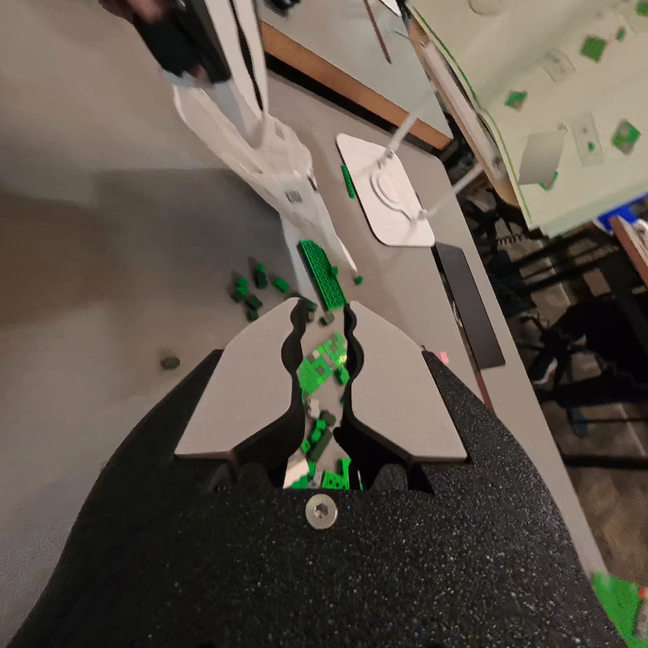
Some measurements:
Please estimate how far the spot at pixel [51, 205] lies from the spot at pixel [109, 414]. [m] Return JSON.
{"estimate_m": 0.18}
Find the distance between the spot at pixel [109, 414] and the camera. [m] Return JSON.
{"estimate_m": 0.20}
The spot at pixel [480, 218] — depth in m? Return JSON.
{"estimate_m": 2.10}
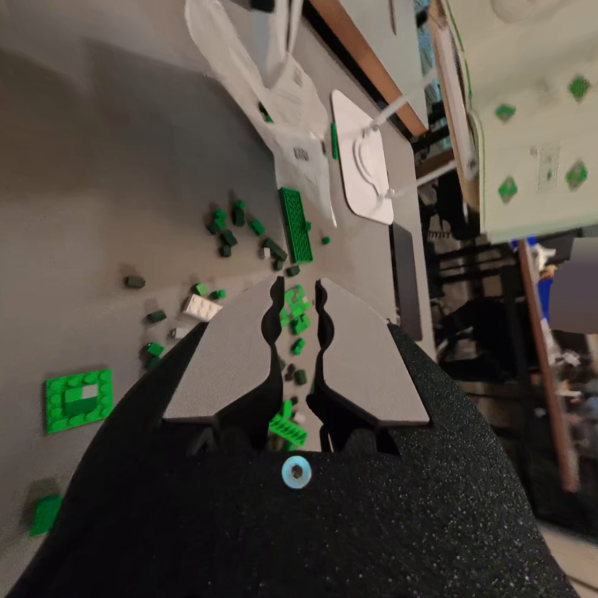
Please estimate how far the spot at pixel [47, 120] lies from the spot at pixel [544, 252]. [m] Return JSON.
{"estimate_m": 2.09}
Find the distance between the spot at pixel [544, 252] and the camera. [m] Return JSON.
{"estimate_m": 1.48}
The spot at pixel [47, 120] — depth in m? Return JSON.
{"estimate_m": 0.17}
